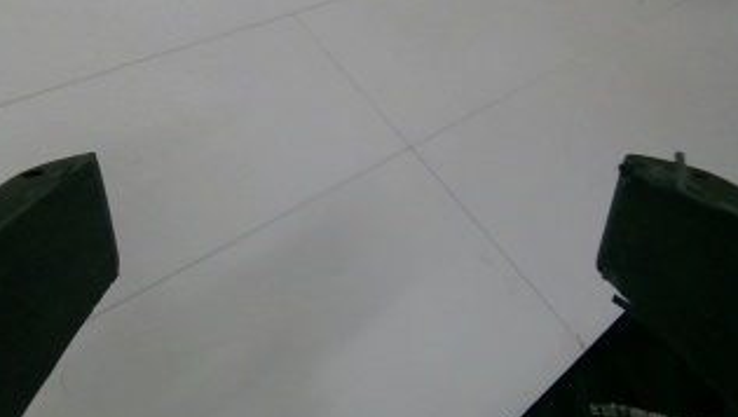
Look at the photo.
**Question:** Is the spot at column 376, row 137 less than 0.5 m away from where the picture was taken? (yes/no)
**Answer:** yes

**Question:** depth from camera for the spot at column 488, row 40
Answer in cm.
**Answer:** about 28.7 cm

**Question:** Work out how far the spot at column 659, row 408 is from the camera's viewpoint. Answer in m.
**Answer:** about 0.197 m

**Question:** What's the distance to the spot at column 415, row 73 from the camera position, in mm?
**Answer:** about 257 mm

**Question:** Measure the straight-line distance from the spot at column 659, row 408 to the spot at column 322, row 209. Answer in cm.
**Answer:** about 14.6 cm

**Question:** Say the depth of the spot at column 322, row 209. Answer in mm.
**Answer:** about 200 mm

